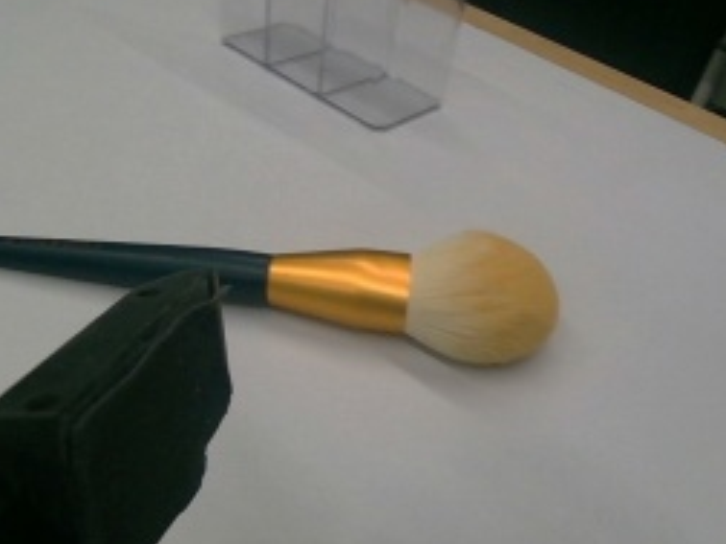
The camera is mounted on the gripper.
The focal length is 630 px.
pixel [352, 156] vs the brush @ [338, 286] farther: Pixel [352, 156]
pixel [298, 510] vs pixel [338, 202] farther: Pixel [338, 202]
pixel [439, 153] vs pixel [243, 315] farther: Pixel [439, 153]
pixel [44, 182] camera distance: 256 mm
pixel [413, 15] distance to camera: 291 mm
